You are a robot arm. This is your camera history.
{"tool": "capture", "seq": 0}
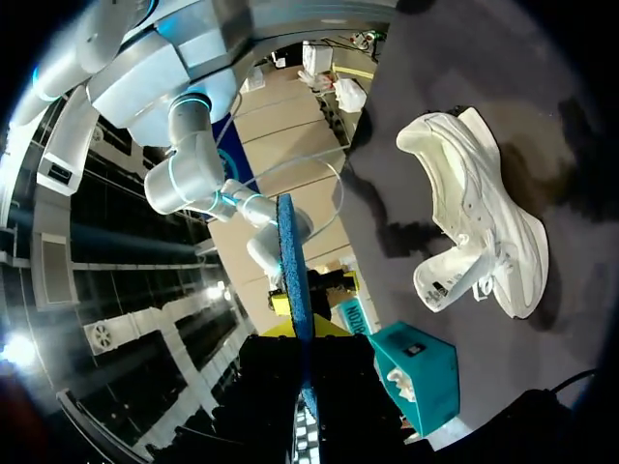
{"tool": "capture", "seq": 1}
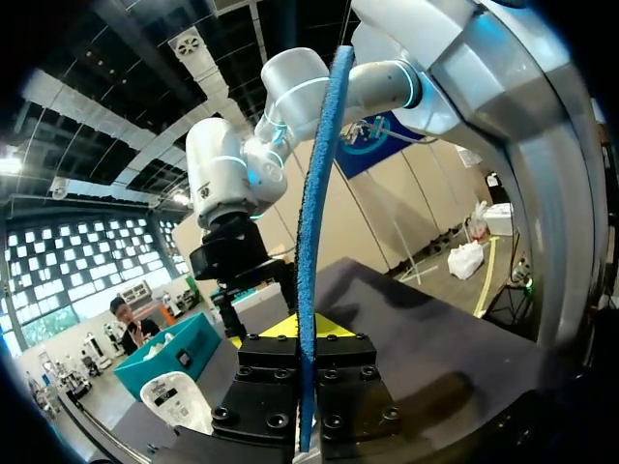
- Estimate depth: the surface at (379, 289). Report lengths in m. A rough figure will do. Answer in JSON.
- {"value_m": 0.5}
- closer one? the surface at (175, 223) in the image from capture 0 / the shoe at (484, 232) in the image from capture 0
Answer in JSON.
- {"value": "shoe at (484, 232) in the image from capture 0"}
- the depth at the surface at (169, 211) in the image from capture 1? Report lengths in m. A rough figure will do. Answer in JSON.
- {"value_m": 6.6}
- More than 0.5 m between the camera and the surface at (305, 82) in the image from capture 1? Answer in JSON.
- {"value": false}
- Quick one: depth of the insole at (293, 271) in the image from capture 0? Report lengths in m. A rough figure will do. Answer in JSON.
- {"value_m": 0.1}
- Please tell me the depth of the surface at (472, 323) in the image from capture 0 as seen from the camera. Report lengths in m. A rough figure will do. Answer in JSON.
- {"value_m": 0.3}
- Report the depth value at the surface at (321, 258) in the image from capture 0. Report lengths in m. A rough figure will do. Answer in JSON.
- {"value_m": 2.3}
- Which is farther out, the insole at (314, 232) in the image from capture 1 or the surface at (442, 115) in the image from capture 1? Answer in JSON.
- {"value": "surface at (442, 115) in the image from capture 1"}
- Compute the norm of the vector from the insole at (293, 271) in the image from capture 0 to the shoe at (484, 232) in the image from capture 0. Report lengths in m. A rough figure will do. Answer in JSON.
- {"value_m": 0.2}
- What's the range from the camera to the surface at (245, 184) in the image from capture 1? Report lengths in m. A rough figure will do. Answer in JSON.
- {"value_m": 0.3}
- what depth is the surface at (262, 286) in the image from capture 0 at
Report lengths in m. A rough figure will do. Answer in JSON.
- {"value_m": 2.3}
